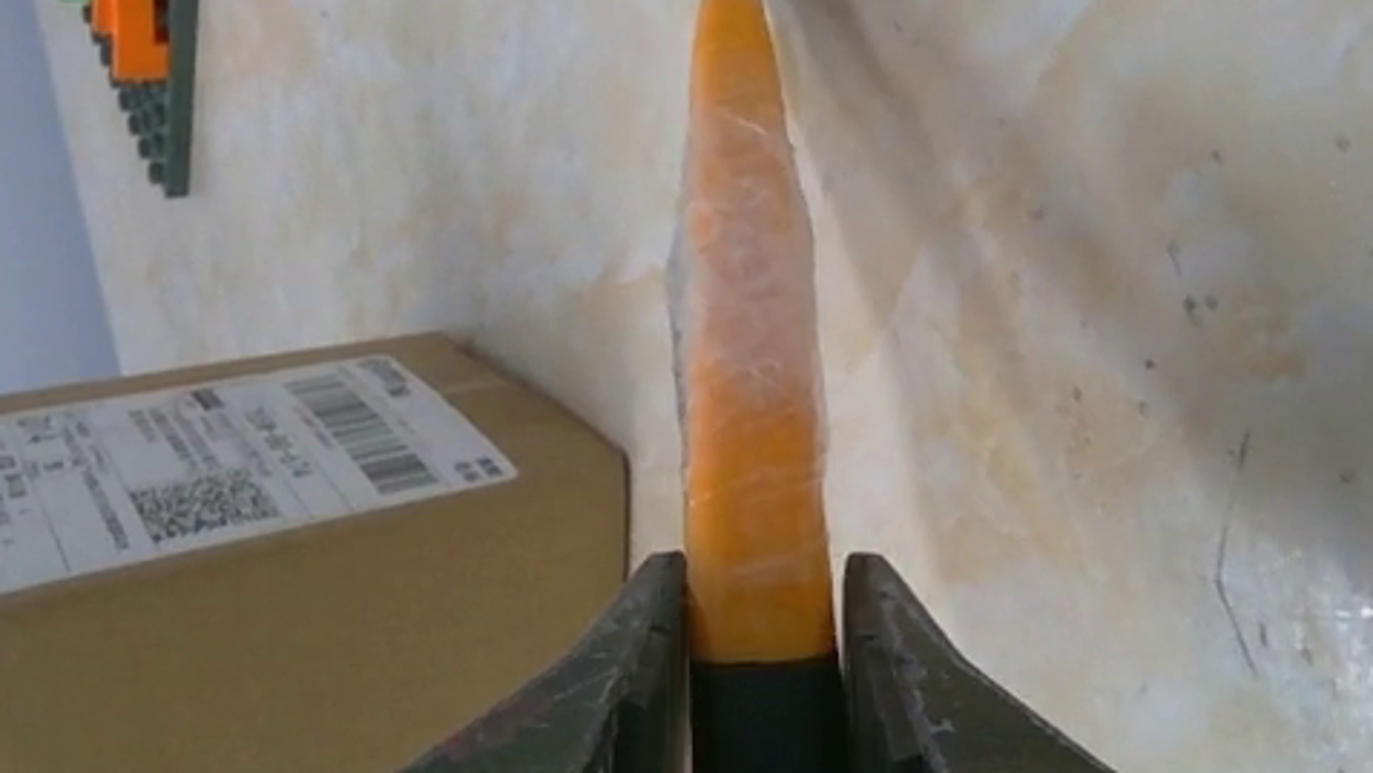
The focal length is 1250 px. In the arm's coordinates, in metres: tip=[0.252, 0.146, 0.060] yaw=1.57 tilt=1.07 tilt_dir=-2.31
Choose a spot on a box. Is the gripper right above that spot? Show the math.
Box: at (173, 587)
Going straight down, the gripper lands at: (1046, 506)
Gap right in the picture ≈ -0.115 m
Gap up in the picture ≈ -0.027 m
Picture right, in the arm's axes = (cos(yaw), sin(yaw)) = (cos(1.57), sin(1.57)) = (0.001, 1.000)
Picture up, in the arm's axes = (-sin(yaw), cos(yaw)) = (-1.000, 0.001)
Move = gap right · picture right + gap up · picture up = -0.115 · (0.001, 1.000) + (-0.027) · (-1.000, 0.001) = (0.027, -0.115) m
Target = tip + move = (0.252, 0.146) + (0.027, -0.115) = (0.279, 0.031) m
Distance to move = √(0.027² + (-0.115)²) = 0.118 m
Lined up (within 0.02 m)? 0.118 ≥ 0.02, so no
